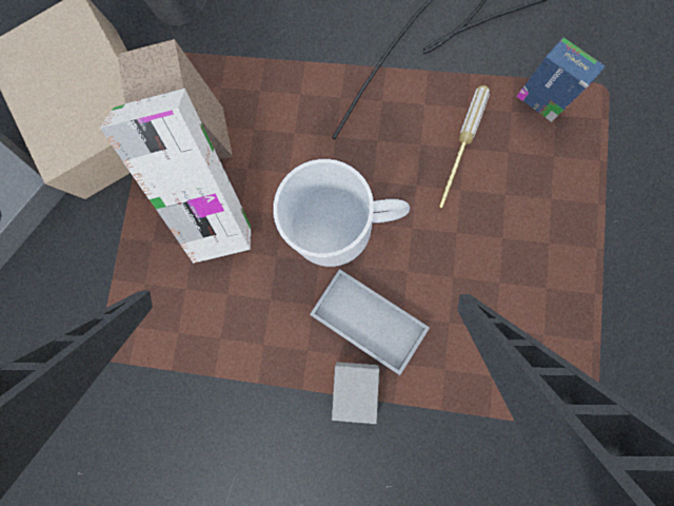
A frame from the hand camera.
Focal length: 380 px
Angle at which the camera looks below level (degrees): 81
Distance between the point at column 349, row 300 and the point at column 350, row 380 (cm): 8.1
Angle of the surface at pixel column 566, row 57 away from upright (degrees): 90
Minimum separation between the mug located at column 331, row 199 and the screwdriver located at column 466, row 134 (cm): 4.7
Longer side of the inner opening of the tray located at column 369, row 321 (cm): 10.4
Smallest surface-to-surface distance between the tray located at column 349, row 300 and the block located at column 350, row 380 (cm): 0.5
